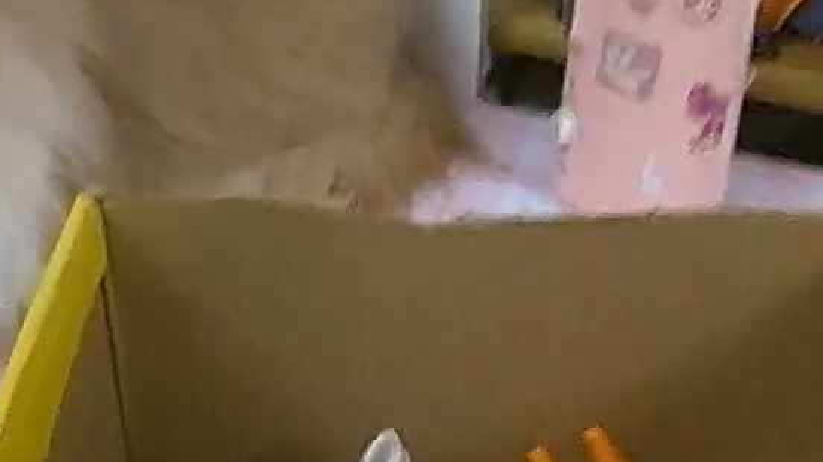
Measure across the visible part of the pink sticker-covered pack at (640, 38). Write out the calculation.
True span ~ 8.3 cm
Endpoints: (567, 32), (752, 48)
Apparent span = sqrt((752 - 567)**2 + (48 - 32)**2) = 186 px
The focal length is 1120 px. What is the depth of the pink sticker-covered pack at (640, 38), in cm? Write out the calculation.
Distance = focal length * true span / apparent span = 1120 * 8.3 / 186 = 50.0 cm
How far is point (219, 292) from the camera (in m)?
0.312
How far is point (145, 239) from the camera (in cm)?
30.3
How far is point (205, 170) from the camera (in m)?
0.473
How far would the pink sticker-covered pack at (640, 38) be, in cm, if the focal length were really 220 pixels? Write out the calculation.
Distance = focal length * true span / apparent span = 220 * 8.3 / 186 = 9.8 cm
